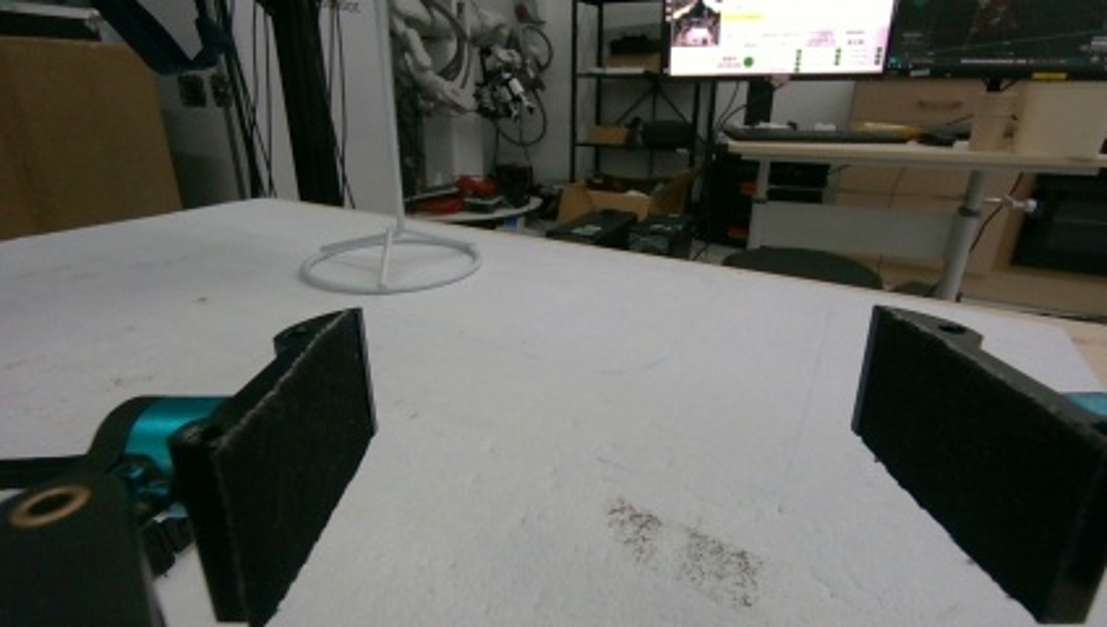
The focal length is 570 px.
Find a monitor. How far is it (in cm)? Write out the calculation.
Position in the image: (734, 37)
Edge pixels: (667, 39), (886, 39)
Size in pixels = 886 - 667 = 219 px
True size: about 58.2 cm
Distance = focal length * true size / size in pixels = 570 * 58.2 / 219 = 151.5 cm
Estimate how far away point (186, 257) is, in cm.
47.1
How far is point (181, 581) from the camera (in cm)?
16.4
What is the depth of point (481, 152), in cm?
339.5
